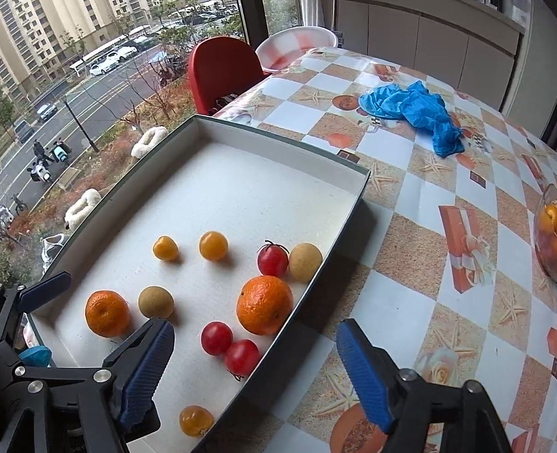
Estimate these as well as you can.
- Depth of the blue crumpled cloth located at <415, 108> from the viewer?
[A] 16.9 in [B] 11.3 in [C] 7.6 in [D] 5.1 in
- B
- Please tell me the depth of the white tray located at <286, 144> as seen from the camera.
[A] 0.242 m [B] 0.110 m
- A
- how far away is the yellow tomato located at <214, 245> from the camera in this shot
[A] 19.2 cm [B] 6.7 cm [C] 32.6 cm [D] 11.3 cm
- A
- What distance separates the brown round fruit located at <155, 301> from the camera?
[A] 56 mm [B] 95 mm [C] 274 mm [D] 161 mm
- D
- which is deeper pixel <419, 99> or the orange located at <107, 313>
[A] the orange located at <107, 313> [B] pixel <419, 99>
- B
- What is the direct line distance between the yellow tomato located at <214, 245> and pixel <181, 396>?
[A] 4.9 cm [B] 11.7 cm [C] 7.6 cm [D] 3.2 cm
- B
